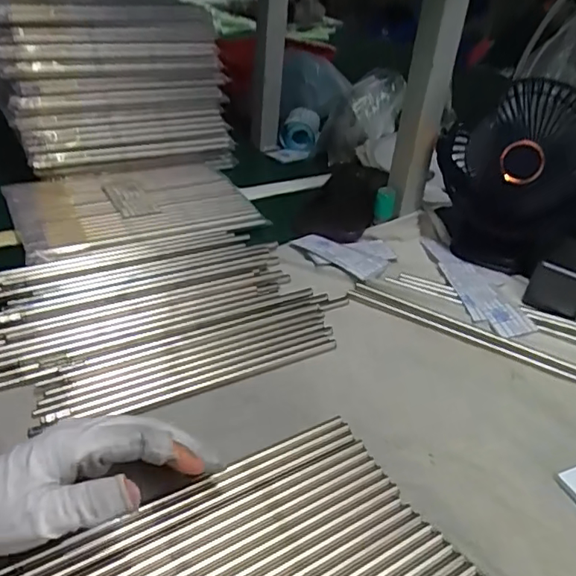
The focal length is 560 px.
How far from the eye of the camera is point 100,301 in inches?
18.76

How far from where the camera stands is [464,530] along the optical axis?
0.337 meters

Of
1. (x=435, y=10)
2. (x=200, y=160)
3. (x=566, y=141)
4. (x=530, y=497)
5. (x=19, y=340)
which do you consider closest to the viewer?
(x=530, y=497)

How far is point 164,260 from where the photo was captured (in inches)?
21.33

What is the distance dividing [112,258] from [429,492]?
0.358 meters

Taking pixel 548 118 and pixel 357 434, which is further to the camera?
pixel 548 118

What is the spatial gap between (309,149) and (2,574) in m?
0.729

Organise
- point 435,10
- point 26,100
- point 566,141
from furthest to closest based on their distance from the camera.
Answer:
point 26,100 → point 566,141 → point 435,10

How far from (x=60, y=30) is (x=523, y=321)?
2.000 ft

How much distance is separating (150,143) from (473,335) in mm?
493

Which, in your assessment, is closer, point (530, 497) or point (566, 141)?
point (530, 497)

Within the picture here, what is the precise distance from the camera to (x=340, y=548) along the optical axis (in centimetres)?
32.1

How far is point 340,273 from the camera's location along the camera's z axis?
56.6 centimetres

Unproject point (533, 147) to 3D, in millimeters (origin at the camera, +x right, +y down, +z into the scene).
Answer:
(234, -134, 535)

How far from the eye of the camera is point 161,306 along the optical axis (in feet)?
1.594

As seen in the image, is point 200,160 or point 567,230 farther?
point 200,160

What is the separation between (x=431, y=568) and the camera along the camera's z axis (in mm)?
316

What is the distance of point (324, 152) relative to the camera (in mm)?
883

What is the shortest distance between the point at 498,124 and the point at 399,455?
0.365m

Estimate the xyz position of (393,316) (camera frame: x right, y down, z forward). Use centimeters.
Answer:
(9.8, 2.7, 52.1)

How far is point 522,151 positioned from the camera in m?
0.544

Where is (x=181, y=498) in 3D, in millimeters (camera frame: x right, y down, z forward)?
(-65, 128, 338)

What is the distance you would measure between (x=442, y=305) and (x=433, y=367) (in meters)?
0.095
